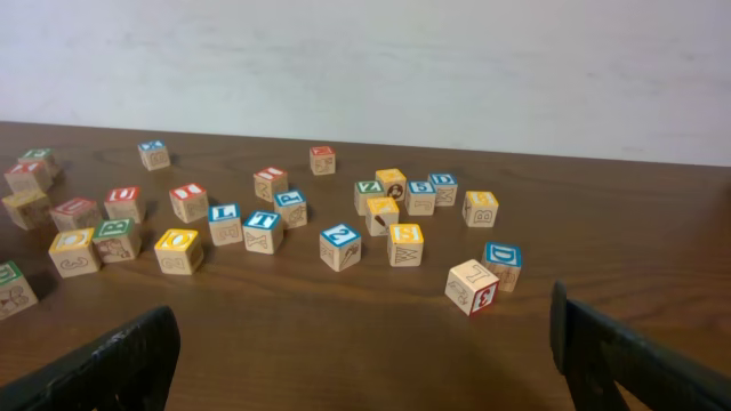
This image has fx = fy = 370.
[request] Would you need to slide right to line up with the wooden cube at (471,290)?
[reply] Yes.
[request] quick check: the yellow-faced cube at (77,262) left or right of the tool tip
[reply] left
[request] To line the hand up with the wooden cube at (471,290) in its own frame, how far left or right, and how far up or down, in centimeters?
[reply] 8.7 to the right, 11.7 down
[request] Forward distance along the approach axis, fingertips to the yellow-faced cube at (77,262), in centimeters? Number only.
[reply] 20.3
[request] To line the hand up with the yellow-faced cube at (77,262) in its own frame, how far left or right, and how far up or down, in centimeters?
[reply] 25.6 to the left, 11.2 down
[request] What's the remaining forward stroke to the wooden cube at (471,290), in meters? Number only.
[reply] 0.173
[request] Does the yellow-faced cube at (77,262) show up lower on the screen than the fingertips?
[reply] No.
